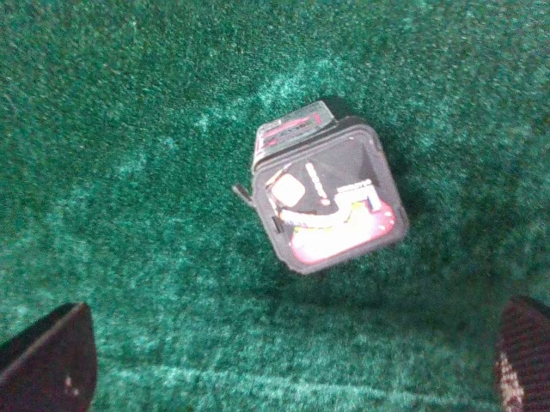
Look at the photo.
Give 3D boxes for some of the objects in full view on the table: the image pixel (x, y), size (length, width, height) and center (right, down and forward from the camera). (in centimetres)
black square tape measure: [325, 194], [4.5, 4.3, 8.1], [1.5, -1.4, 20.4] cm

